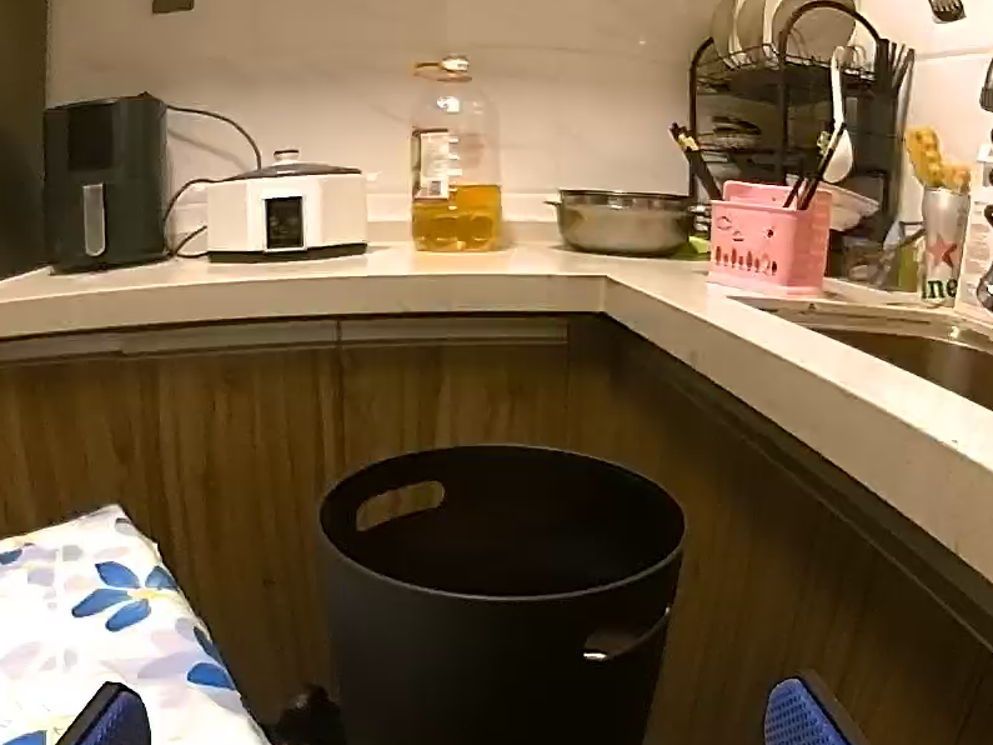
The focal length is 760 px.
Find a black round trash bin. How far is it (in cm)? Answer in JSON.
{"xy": [502, 683], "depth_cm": 37.3}
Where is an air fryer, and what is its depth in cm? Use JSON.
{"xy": [103, 181], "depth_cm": 110.3}
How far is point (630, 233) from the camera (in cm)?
122.8
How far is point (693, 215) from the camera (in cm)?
124.9
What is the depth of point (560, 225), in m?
1.308
